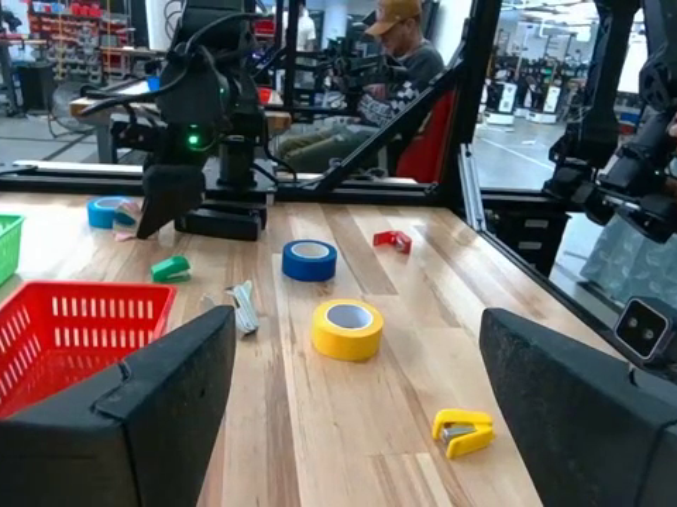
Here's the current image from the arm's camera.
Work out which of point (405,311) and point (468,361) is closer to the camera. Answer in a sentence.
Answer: Of point (468,361) and point (405,311), the one nearer the lens is point (468,361).
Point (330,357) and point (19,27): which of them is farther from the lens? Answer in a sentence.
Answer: For point (330,357) versus point (19,27), the deeper object is point (19,27).
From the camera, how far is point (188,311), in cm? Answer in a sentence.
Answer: The z-distance from the camera to point (188,311) is 43.3cm.
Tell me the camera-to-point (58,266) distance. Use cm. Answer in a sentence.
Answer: The z-distance from the camera to point (58,266) is 49.6cm.
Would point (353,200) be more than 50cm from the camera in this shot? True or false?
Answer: true
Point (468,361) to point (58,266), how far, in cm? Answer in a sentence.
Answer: The actual distance between point (468,361) and point (58,266) is close to 44.5cm.
